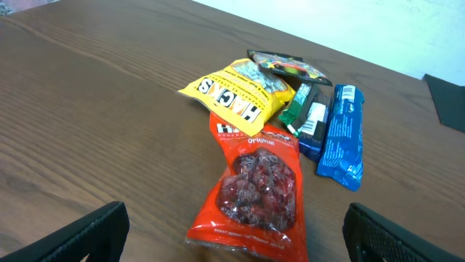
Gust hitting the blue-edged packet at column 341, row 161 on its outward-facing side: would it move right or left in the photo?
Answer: Left.
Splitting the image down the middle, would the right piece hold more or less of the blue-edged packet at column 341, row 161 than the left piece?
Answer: More.
